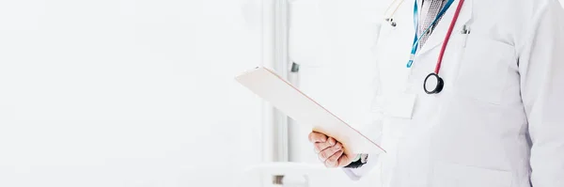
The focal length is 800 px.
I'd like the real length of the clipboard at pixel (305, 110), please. Approximately 1.0 ft
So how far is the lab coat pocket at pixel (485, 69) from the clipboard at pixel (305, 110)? Approximately 1.3 ft
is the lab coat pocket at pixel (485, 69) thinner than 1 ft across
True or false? True
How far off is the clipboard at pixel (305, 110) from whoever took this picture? Approximately 5.4 ft
